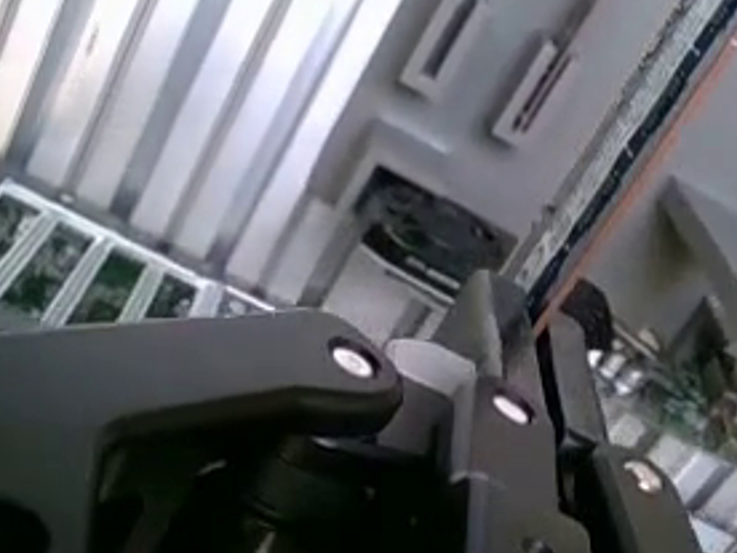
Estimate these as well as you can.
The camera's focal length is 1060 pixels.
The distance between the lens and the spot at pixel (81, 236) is 38.4 cm.
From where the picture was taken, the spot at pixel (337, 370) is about 10.5 cm away.
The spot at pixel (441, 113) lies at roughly 38.1 cm from the camera.
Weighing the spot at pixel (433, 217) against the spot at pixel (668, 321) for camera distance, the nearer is the spot at pixel (433, 217).
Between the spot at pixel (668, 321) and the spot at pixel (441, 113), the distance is 12.2 cm.
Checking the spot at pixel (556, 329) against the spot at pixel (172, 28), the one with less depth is the spot at pixel (556, 329).
